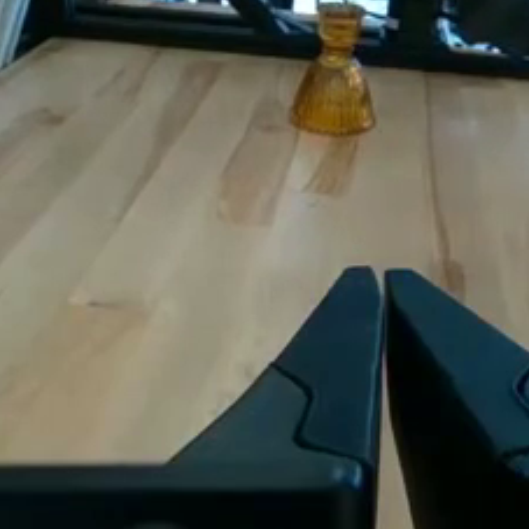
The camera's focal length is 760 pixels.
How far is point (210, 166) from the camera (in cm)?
51.8
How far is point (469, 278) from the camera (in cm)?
41.5
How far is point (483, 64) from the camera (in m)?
0.73
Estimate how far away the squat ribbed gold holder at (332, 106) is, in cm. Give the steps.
Physical size ≈ 9.7 cm
Opposite edges: (333, 5), (333, 133)
Size in the image = 133 - 5 = 128 px
Distance = focal length · physical size / size in the image = 760 · 9.7 / 128 = 57.6 cm
